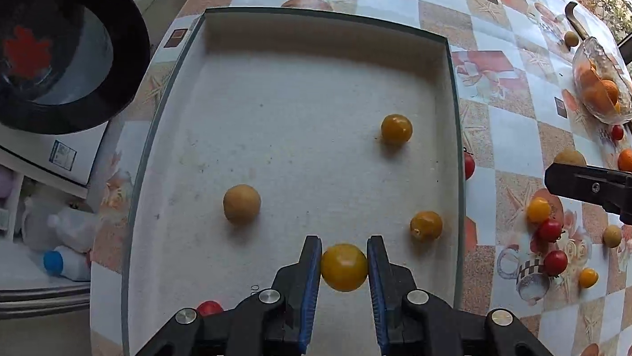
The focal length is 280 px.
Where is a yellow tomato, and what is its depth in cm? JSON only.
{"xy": [344, 267], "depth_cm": 10.6}
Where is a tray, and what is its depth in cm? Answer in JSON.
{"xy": [449, 82], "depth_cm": 19.3}
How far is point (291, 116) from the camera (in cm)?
19.8
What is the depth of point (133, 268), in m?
0.14
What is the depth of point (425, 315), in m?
0.07
